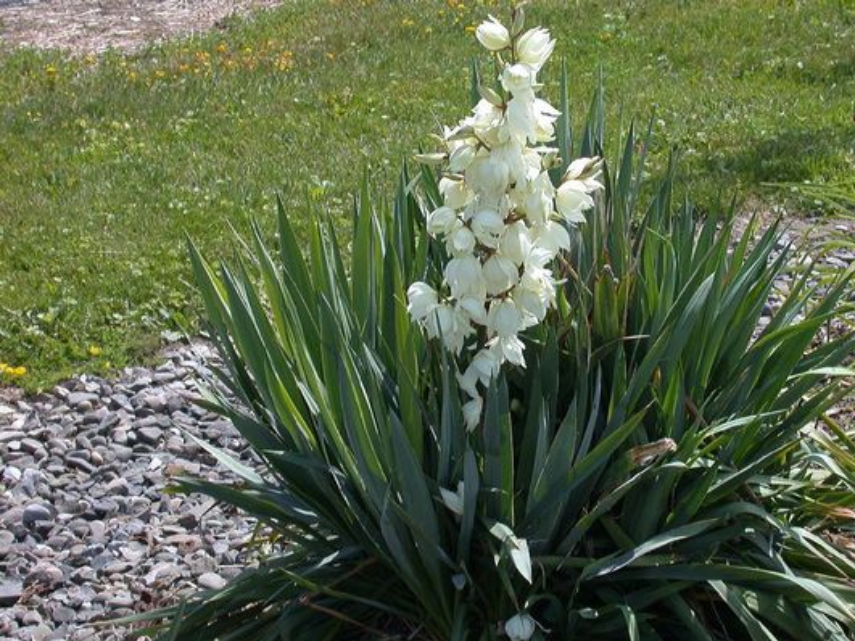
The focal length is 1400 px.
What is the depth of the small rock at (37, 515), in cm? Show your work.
Endpoints: (21, 515), (53, 515)
True size ≈ 10.5 cm
Apparent size = 53 − 21 = 32 px
Depth = focal length × true size / apparent size = 1400 × 10.5 / 32 = 459.4 cm
